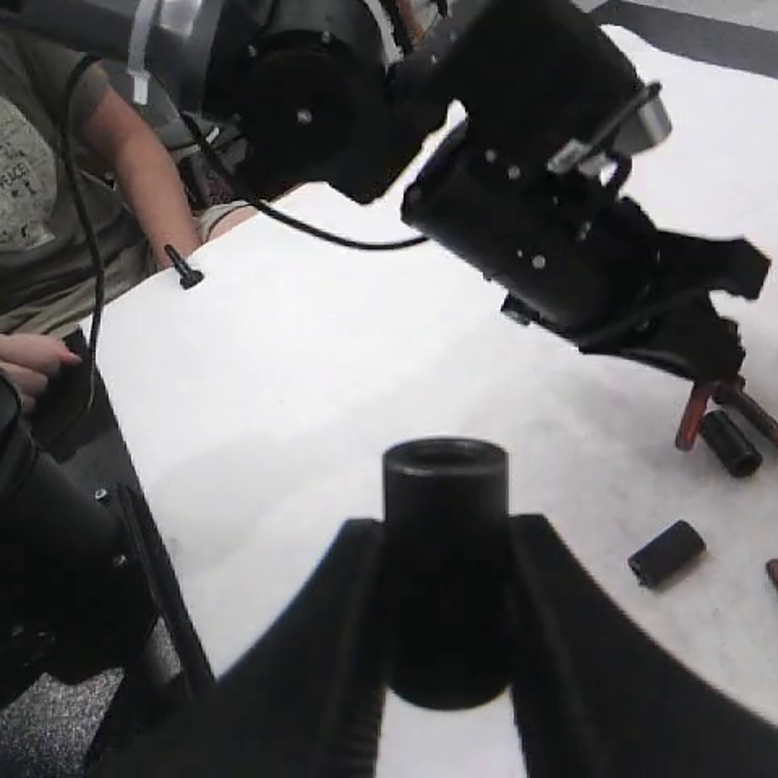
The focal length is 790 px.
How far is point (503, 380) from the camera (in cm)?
52.5
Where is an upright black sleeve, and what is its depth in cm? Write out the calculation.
Pixel: (443, 488)
Edges: (444, 438), (444, 710)
Size in pixels = 710 - 438 = 272 px
Real size: about 3.8 cm
Distance from the camera = focal length * real size / size in pixels = 790 * 3.8 / 272 = 11.0 cm
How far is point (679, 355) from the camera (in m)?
0.386
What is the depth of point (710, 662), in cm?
35.3
